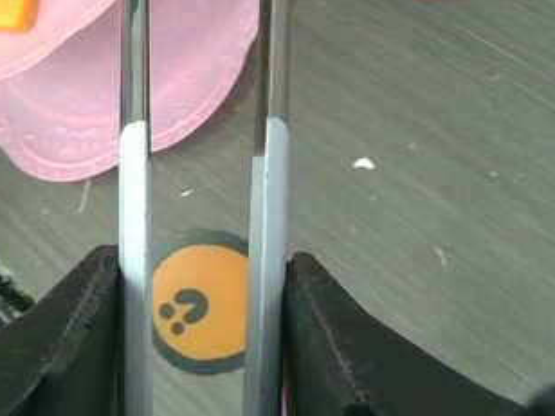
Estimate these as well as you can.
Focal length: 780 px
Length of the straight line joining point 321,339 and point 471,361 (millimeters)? 330 mm.
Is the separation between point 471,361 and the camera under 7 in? No.
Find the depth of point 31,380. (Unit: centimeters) 8 cm.
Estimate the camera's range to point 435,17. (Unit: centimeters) 43 cm.
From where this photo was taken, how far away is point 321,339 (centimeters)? 10 cm.
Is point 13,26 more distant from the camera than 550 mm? No.
